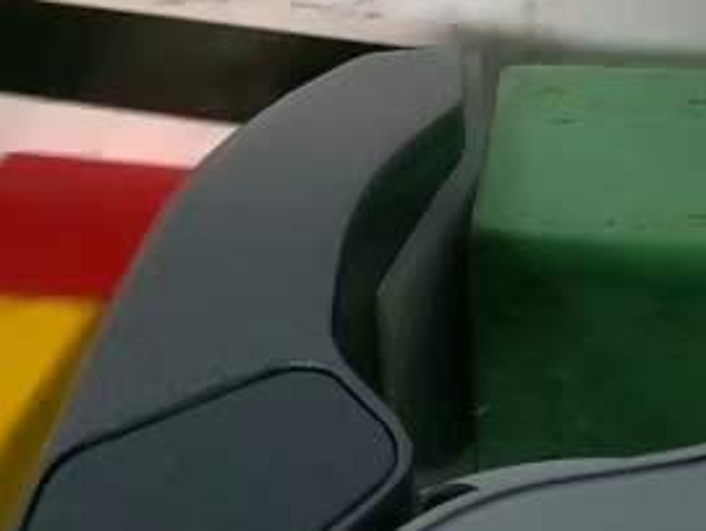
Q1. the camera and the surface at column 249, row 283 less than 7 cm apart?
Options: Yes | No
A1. No

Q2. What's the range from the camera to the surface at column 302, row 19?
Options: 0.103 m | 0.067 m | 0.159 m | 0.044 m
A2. 0.159 m

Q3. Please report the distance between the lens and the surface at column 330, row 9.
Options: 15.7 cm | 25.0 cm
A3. 15.7 cm

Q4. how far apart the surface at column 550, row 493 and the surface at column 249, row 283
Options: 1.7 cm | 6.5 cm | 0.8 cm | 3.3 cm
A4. 3.3 cm

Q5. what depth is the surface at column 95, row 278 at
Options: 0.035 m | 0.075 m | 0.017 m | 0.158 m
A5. 0.158 m

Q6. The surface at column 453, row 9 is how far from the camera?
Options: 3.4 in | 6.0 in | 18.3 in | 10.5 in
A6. 6.0 in

